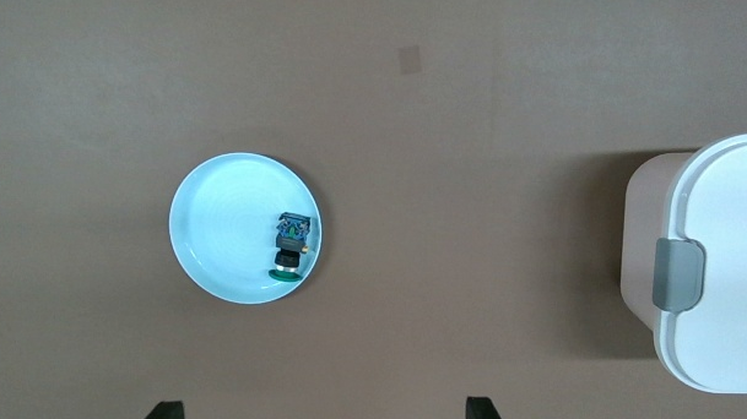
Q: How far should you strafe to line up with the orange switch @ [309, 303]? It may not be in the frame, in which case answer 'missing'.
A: missing
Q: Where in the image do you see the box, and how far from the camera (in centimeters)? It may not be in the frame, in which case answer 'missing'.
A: [709, 283], 41.1 cm
